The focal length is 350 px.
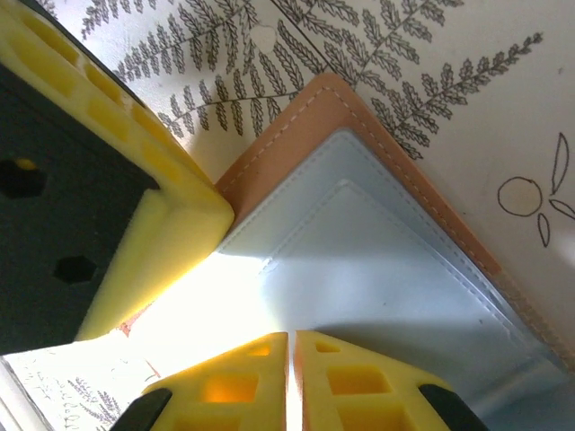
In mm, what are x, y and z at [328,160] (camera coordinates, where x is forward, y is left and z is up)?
(80, -9, 12)

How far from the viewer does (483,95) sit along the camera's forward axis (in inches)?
2.78

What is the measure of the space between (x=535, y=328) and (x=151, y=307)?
0.102 m

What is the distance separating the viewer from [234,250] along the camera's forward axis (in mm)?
92

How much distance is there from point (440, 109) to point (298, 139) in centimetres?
3.2

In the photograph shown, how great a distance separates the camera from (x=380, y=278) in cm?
8.1

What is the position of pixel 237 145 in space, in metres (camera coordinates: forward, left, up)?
(0.093, 0.014, 0.019)

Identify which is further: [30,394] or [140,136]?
[30,394]

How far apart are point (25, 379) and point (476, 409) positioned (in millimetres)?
182

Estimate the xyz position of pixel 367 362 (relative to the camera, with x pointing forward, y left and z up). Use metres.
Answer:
(0.072, -0.016, -0.030)

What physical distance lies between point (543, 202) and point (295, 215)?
0.172 ft

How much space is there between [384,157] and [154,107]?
0.067 meters

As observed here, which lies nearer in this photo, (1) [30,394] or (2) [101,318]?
(2) [101,318]

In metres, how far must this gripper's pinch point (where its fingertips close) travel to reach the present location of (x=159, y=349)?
0.049

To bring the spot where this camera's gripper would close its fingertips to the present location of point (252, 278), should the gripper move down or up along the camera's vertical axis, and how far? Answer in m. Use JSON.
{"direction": "up", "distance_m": 0.019}

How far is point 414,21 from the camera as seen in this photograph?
0.072 metres

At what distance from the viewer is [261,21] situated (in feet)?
0.275

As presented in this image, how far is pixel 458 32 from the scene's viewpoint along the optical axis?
0.230ft

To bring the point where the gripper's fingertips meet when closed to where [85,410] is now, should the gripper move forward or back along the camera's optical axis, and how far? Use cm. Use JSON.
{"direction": "forward", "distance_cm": 5.2}

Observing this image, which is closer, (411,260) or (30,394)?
(411,260)

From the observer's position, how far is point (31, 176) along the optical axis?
0.047m

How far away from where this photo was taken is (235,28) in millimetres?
87

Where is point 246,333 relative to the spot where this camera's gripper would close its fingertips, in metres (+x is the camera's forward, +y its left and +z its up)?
(0.005, 0.013, 0.002)

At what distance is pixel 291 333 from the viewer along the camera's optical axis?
9.3cm
